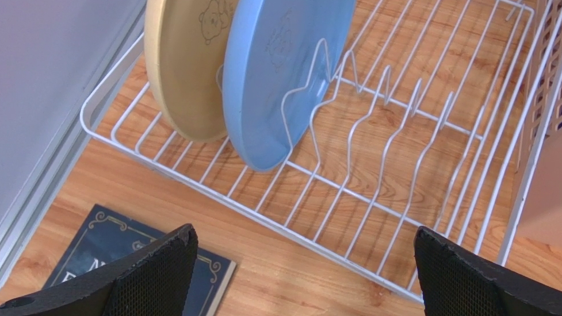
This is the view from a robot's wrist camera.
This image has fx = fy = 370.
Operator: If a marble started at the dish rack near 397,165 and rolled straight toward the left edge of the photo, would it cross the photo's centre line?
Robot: yes
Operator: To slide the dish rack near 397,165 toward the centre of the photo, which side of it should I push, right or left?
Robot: right
